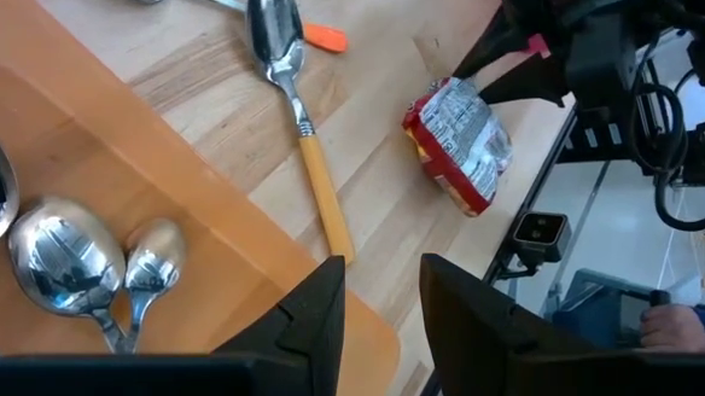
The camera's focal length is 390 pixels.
[request] How far off is the point at x=226, y=124 from whoever took this picture in millimeters? Roughly is fine. Just the number.
[reply] 230
[request] Could you tell me how far apart the point at x=264, y=88 and the point at x=357, y=251 really are in millimeters? Roughly is fine. Just the number.
[reply] 133
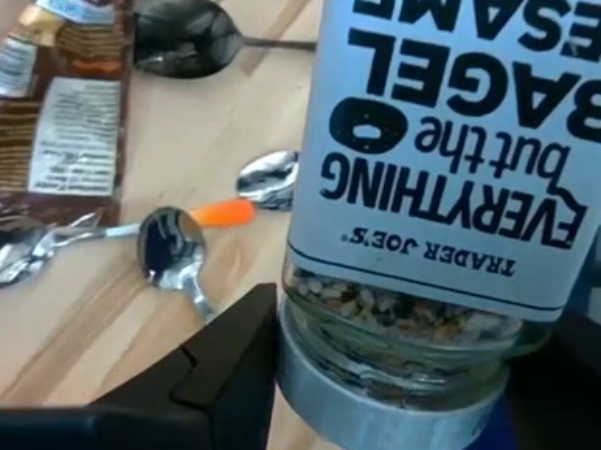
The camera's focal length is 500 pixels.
[request] How far off is the point at x=13, y=235 from whoever took this picture in millimeters? Roughly is fine. Just the number.
[reply] 236
[request] Could you tell me how far apart the point at x=330, y=304 and the point at x=527, y=140 really are in millimeters? Roughly is fine. Just the number.
[reply] 35
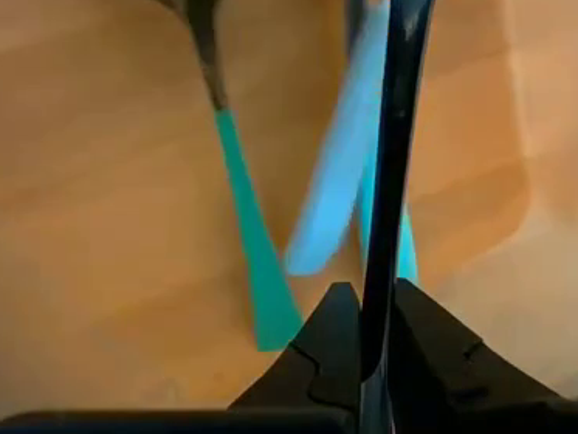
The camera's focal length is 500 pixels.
[request] How far off is the point at x=555, y=306 from whoever took this picture in millimeters? Roughly is fine. Just the number.
[reply] 257
[request] Could you tell me how far apart the point at x=571, y=299 and the point at x=319, y=123 really are in millimeters? Roughly is fine. Just the number.
[reply] 189
